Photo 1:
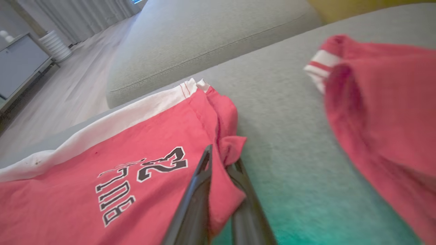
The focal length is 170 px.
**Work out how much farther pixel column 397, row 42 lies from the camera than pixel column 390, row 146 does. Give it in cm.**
8.3 cm

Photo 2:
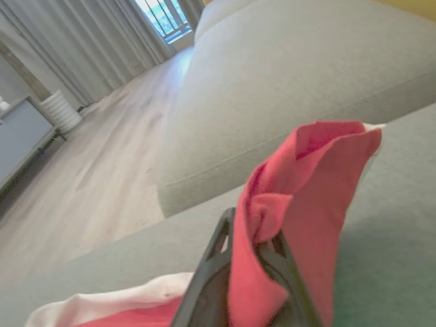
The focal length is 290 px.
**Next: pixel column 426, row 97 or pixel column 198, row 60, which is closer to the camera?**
Pixel column 426, row 97

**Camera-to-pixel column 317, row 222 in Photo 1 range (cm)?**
8.6 cm

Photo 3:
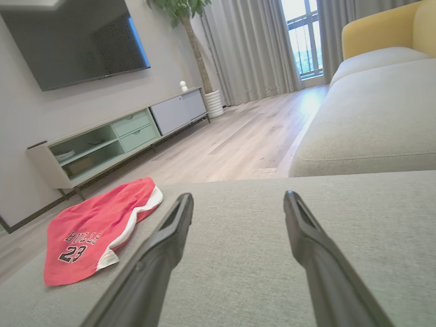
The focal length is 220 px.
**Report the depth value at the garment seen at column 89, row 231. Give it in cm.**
40.0 cm

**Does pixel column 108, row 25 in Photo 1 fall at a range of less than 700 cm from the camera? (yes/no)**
Yes

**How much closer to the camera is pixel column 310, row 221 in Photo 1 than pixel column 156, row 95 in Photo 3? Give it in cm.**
282.6 cm

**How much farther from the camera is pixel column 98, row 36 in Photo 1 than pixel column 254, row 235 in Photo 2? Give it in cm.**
252.2 cm

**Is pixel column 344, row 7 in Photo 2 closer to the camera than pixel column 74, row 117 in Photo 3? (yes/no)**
Yes

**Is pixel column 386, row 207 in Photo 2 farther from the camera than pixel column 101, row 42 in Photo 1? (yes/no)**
No

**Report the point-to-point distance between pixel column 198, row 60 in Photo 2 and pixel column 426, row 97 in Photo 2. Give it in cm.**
70.3 cm

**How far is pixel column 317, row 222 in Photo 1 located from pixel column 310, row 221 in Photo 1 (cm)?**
0.3 cm

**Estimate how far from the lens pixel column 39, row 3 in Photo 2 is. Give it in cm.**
326.0 cm

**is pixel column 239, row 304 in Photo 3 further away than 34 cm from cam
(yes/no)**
No

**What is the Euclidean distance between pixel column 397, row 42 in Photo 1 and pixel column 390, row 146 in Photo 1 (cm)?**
16.3 cm

